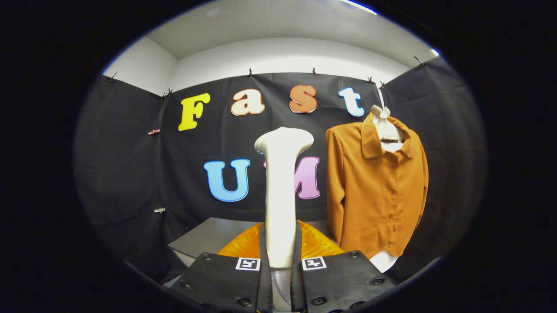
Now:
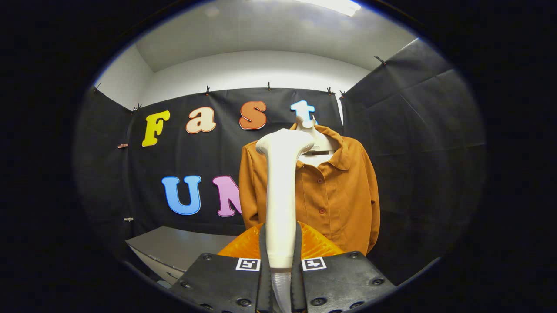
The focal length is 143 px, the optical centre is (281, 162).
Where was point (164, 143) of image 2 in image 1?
[205, 126]
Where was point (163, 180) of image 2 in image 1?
[206, 165]
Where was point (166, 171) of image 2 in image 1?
[210, 156]
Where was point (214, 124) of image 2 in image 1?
[263, 106]
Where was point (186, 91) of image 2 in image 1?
[224, 74]
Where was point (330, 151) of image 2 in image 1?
[398, 140]
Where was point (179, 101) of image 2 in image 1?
[220, 84]
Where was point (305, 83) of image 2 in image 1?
[347, 71]
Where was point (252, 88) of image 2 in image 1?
[297, 72]
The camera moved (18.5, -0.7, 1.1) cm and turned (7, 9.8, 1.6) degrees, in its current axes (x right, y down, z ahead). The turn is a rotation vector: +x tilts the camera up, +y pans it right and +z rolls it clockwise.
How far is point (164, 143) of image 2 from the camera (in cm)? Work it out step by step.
Match in image 1: (205, 126)
Lens distortion: too large to triangulate
Estimated depth ≈ 77.0 cm
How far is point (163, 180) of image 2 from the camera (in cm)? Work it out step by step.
Match in image 1: (206, 165)
Lens distortion: too large to triangulate
Estimated depth ≈ 74.0 cm
